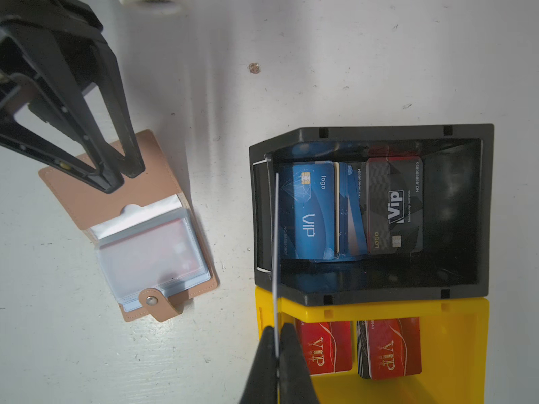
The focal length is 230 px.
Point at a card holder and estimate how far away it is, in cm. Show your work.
Location: (91, 206)
Opposite edges: (98, 248), (188, 201)
Apparent size = sqrt((188 - 98)**2 + (248 - 201)**2) = 102 px
Actual size ~ 9.9 cm
Distance from the camera = focal length * actual size / apparent size = 230 * 9.9 / 102 = 22.3 cm
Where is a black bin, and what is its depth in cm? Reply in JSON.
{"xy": [444, 271], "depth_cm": 19.4}
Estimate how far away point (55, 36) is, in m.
0.120
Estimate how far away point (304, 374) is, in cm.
6.8
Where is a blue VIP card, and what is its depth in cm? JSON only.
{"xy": [307, 180], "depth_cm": 21.8}
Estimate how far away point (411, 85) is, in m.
0.246
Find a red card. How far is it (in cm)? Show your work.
Location: (392, 335)
Opposite edges: (368, 350), (420, 347)
Apparent size = sqrt((420 - 368)**2 + (350 - 347)**2) = 52 px
Actual size ~ 5.3 cm
Distance from the camera = focal length * actual size / apparent size = 230 * 5.3 / 52 = 23.4 cm
